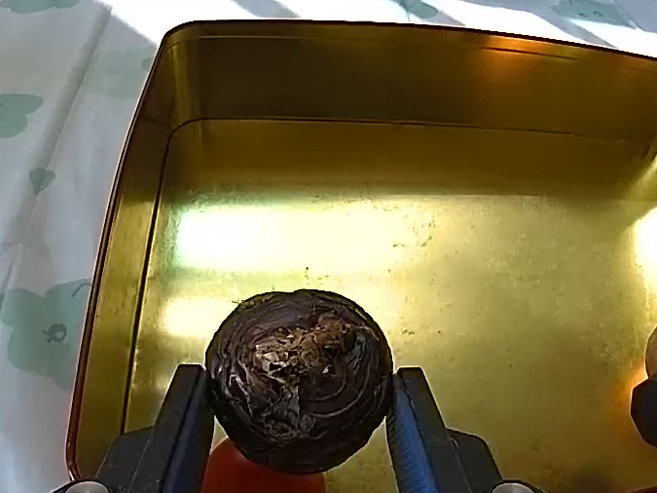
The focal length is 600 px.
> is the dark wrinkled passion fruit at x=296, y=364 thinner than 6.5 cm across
yes
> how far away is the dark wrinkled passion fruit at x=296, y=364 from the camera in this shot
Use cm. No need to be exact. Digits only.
11
